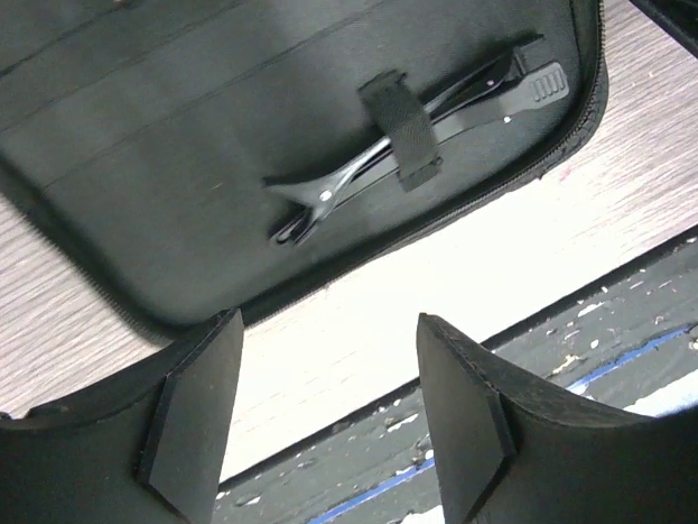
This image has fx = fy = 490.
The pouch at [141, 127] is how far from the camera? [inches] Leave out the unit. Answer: 6.5
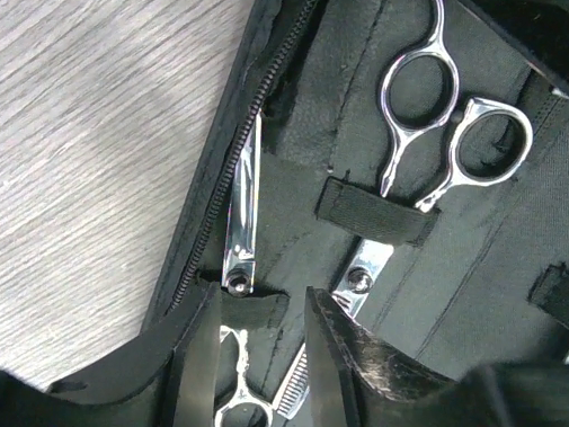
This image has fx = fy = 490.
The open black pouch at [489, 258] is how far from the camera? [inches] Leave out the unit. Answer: 7.4
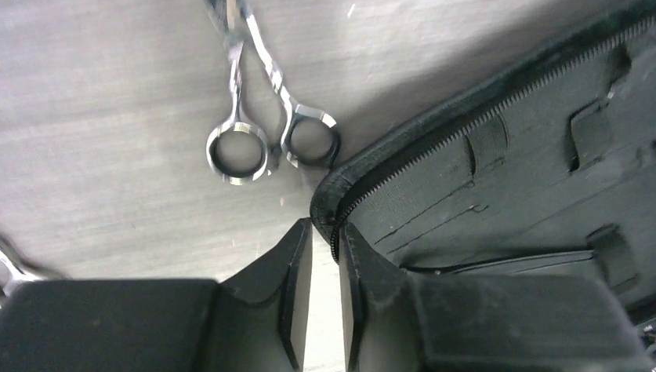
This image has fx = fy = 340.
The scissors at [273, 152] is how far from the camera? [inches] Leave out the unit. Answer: 5.8
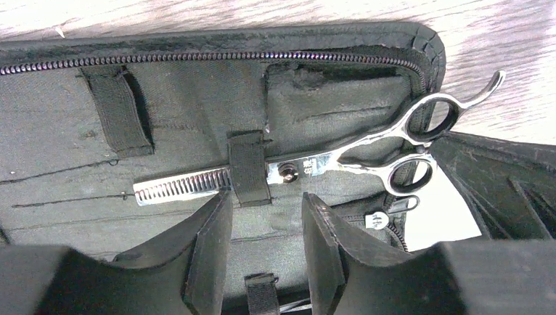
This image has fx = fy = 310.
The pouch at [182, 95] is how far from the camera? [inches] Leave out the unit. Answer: 4.8
